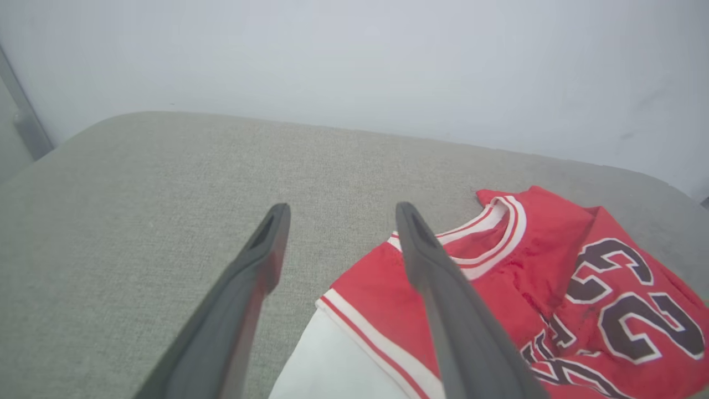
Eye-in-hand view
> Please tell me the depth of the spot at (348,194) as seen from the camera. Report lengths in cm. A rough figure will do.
31
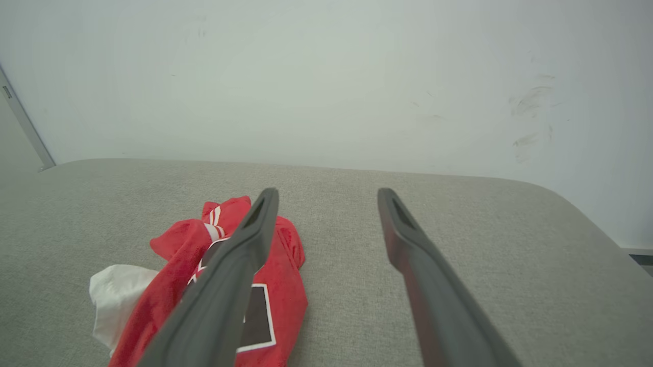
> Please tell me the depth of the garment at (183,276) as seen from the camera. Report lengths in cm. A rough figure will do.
20
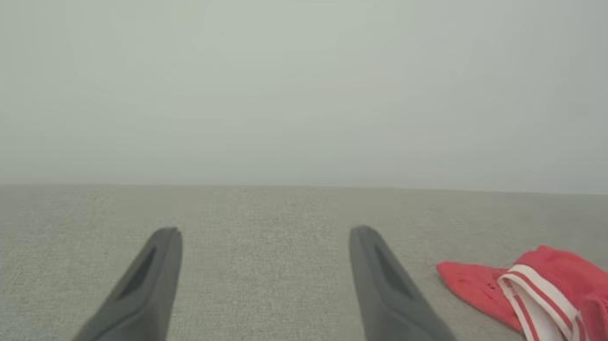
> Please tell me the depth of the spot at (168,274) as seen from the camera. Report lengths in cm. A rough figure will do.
9
